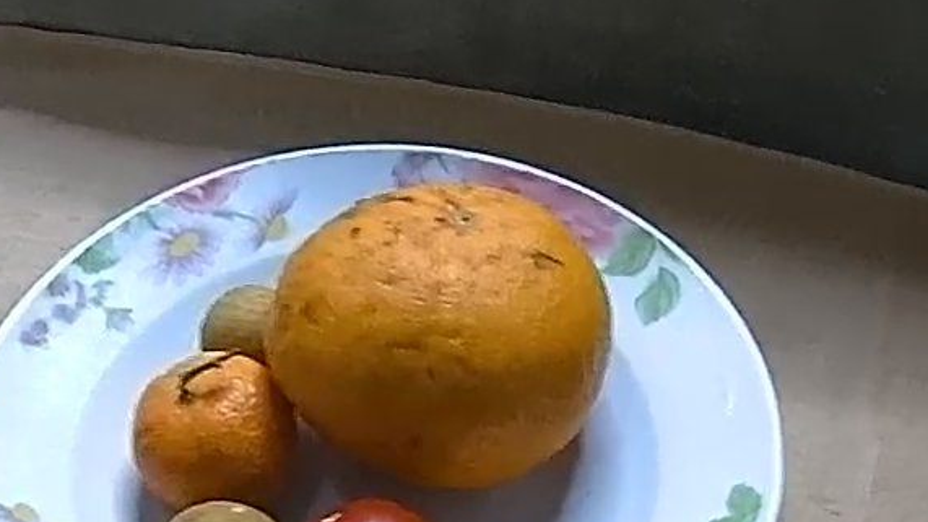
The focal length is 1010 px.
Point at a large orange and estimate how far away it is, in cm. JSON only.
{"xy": [441, 322], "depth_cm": 18.8}
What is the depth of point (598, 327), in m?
0.201
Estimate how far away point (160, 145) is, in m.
0.328
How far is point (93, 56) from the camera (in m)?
0.351
